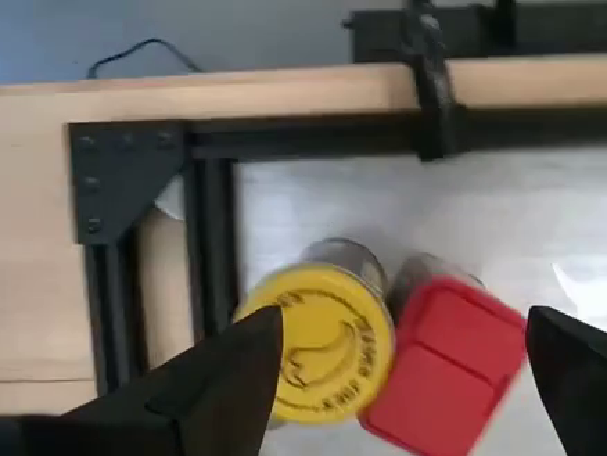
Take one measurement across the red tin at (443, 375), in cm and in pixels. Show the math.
True span ≈ 6.7 cm
Edges: (406, 451), (486, 291)
Span in the image = √((486 - 406)² + (451 - 291)²) = 179 px
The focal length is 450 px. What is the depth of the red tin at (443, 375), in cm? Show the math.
Distance = focal length · true span / span in the image = 450 · 6.7 / 179 = 16.8 cm
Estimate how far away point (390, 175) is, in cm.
24.1
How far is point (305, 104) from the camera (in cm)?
22.6
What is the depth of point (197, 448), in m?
0.06
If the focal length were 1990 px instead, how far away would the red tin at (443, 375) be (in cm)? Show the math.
Distance = focal length · true span / span in the image = 1990 · 6.7 / 179 = 74.5 cm
